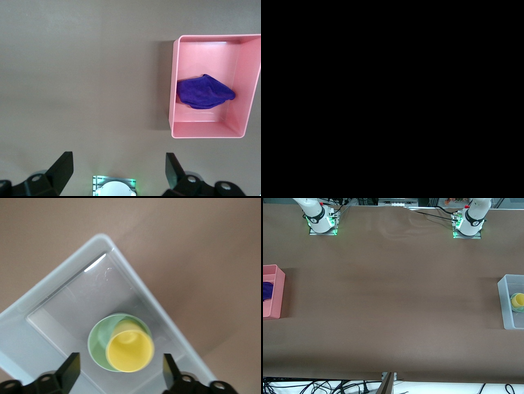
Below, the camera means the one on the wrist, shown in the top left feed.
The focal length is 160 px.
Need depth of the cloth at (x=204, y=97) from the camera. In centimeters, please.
54.2 centimeters.
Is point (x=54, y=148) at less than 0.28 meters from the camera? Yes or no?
No.
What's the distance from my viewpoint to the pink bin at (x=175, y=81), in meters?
0.479 meters.
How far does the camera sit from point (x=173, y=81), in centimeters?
51.9 centimeters.
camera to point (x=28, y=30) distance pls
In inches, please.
20.8 inches.
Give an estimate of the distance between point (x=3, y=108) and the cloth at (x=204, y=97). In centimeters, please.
76.5 centimeters.
